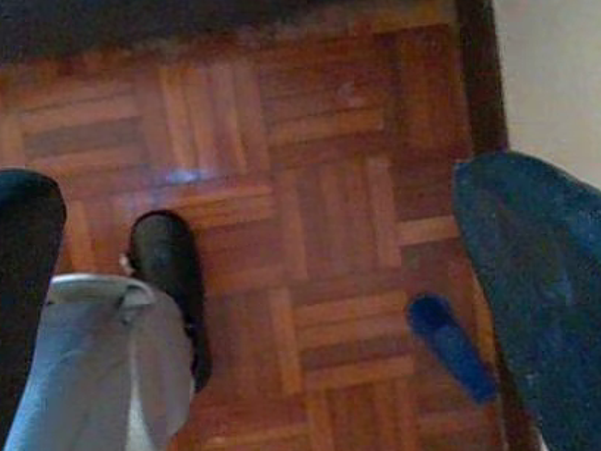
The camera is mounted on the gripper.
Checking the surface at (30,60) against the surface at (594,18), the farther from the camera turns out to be the surface at (30,60).
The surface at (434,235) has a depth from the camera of 27 inches.
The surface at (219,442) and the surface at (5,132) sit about 17 inches from each other.
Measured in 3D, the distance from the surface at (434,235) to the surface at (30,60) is 19 inches.
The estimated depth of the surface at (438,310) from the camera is 27 inches.
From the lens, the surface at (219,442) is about 27 inches away.
